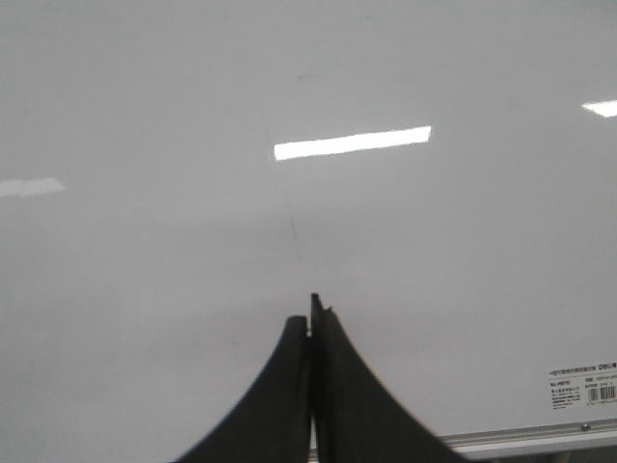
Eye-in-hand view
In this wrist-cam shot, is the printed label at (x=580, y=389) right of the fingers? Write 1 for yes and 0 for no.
1
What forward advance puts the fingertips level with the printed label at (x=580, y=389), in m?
0.158
